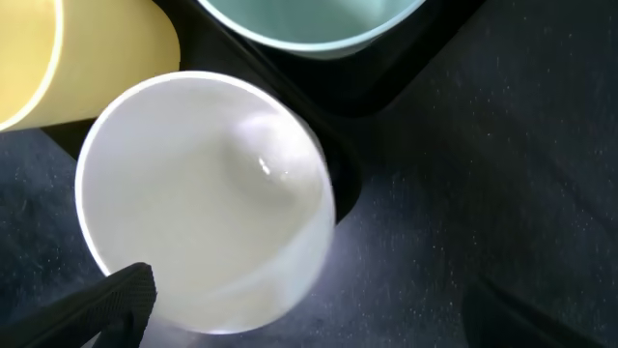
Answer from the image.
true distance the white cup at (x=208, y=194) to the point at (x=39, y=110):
0.071 meters
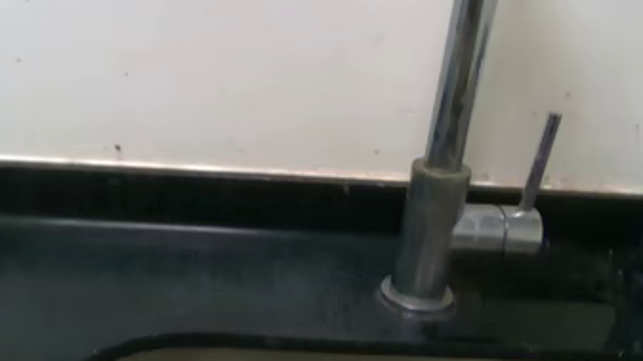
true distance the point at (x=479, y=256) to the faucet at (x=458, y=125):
0.117 meters
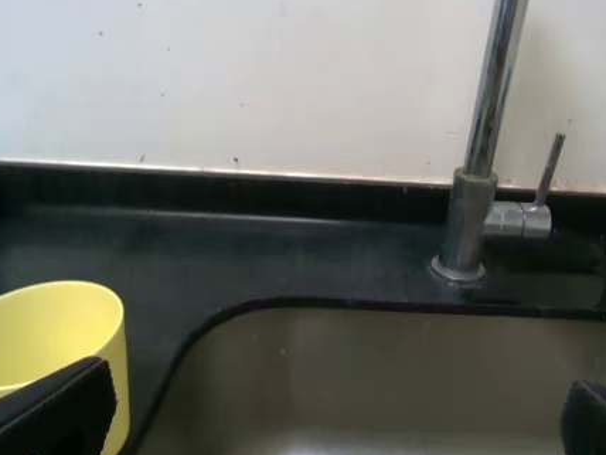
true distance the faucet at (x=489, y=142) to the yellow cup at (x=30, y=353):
0.319 meters
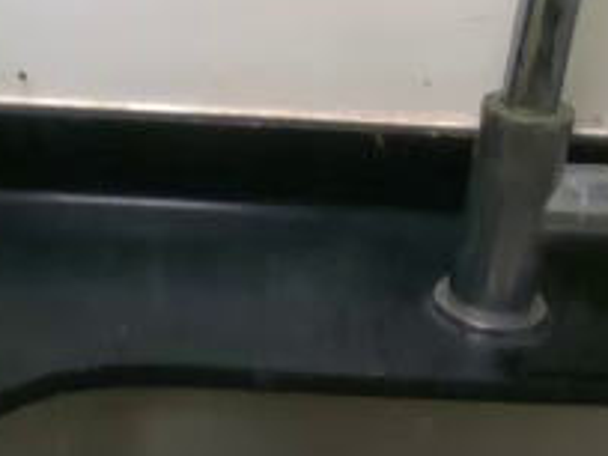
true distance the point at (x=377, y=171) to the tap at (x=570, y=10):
0.138 meters
